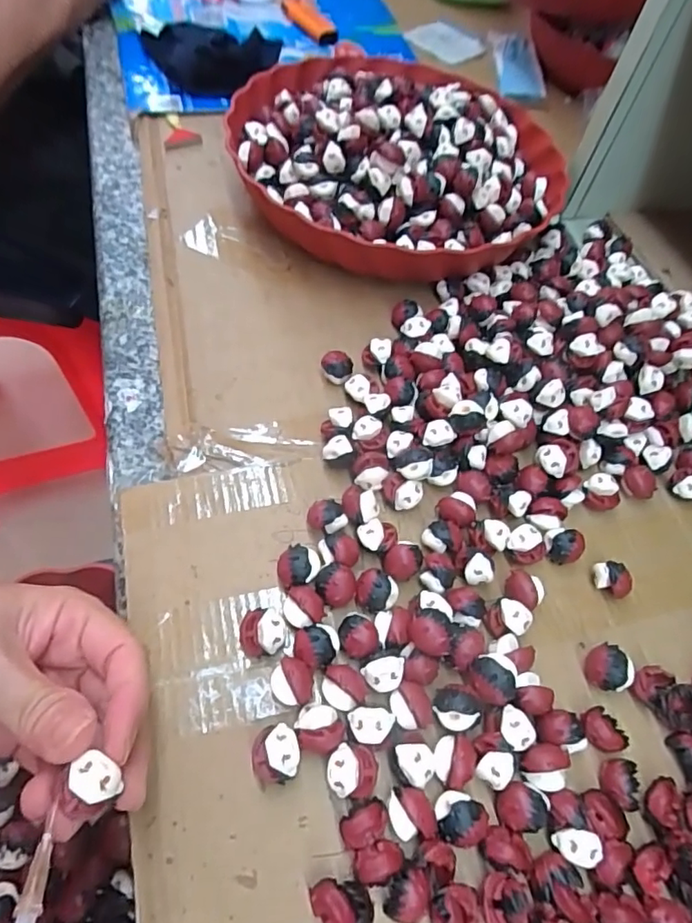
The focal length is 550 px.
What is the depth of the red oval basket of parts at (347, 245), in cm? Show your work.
Opposite edges: (225, 142), (567, 192)
Physical size ~ 25.5 cm
Size in pixels = sqrt((567 - 225)**2 + (192 - 142)**2) = 346 px
Depth = focal length * physical size / size in pixels = 550 * 25.5 / 346 = 40.5 cm
